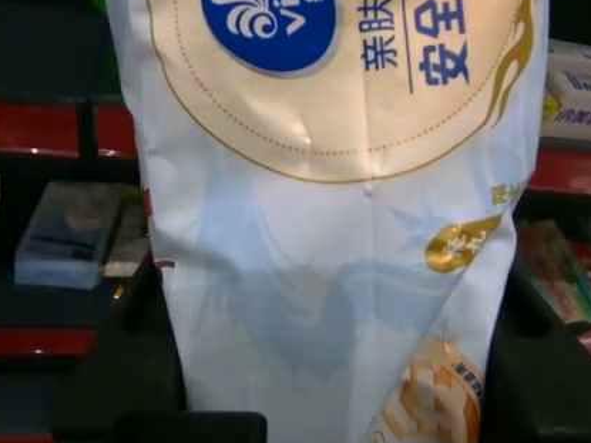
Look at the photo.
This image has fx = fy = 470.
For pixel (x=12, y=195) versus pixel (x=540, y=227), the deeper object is pixel (x=540, y=227).
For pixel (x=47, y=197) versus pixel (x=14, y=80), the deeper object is pixel (x=47, y=197).
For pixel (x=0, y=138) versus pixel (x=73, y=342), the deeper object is pixel (x=73, y=342).
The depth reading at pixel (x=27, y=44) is 39 centimeters.
